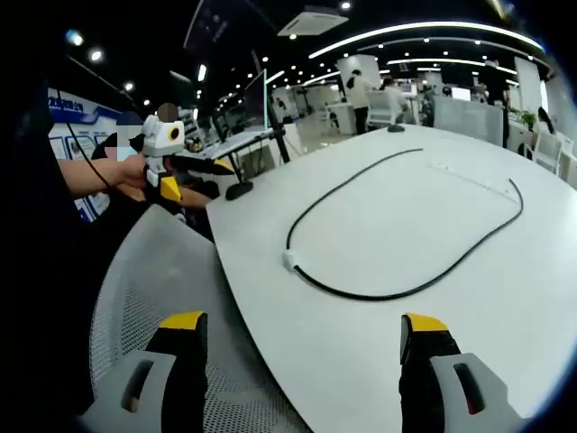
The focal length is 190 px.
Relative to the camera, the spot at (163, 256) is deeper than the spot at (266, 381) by 6.8 cm.
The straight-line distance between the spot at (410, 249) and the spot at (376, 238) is 5.7 cm.
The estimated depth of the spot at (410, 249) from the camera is 24.0 cm.
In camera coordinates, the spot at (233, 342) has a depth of 19.5 cm.
